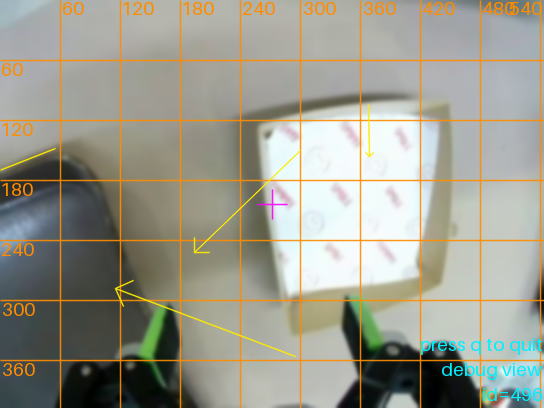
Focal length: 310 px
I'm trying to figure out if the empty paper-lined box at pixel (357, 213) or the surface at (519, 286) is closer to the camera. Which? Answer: In this photo, of the empty paper-lined box at pixel (357, 213) and the surface at (519, 286), the one closer to the camera is the empty paper-lined box at pixel (357, 213).
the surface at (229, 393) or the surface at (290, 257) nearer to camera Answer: Looking at the surface at (229, 393) and the surface at (290, 257), what sits nearer the lens is the surface at (290, 257).
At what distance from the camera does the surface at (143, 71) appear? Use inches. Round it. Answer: In this image, the depth of the surface at (143, 71) is roughly 6 inches.
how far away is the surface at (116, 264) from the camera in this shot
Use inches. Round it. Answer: Relative to the camera, the surface at (116, 264) sits at a depth of 8 inches.
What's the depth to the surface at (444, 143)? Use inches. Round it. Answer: In this image, the depth of the surface at (444, 143) is roughly 7 inches.
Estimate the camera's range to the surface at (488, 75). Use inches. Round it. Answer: The surface at (488, 75) has a depth from the camera of 9 inches.
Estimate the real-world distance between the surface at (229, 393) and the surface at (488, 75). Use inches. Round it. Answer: Taking depth into account, the surface at (229, 393) and the surface at (488, 75) are 15 inches apart.
